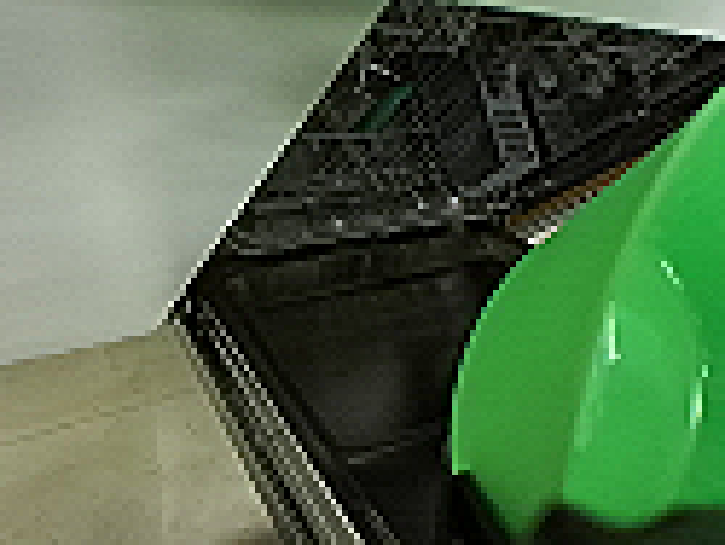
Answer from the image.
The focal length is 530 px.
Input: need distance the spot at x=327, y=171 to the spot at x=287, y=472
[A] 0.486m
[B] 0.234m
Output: [A]
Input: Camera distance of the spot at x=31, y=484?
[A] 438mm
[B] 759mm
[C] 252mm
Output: [B]
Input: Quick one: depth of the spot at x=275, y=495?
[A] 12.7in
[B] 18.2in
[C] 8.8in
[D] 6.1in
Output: [B]
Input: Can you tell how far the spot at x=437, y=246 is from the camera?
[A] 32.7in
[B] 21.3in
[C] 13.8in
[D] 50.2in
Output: [A]
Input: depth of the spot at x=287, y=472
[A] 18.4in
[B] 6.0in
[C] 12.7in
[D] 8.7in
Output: [A]
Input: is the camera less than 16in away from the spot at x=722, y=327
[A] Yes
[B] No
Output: [A]
